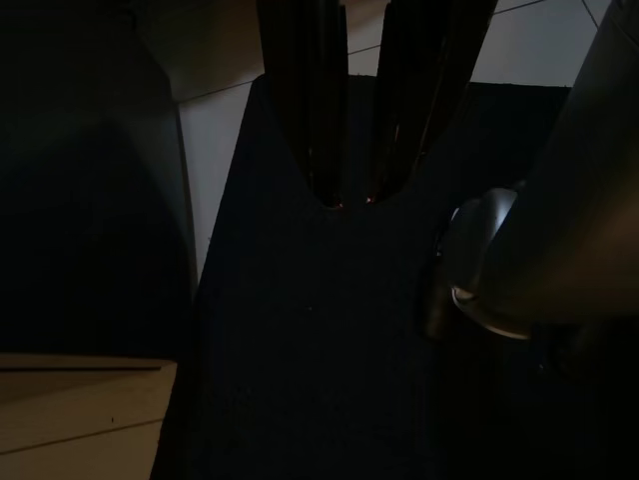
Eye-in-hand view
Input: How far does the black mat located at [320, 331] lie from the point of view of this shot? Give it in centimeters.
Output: Approximately 58.2 cm.
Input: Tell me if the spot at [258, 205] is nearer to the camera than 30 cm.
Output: no
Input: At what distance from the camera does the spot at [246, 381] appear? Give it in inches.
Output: It's about 22.5 in away.
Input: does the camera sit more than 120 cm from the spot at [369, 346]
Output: no
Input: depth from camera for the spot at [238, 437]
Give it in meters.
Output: I'd say 0.552 m.
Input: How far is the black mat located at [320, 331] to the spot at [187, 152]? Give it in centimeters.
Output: Estimated: 41.6 cm.
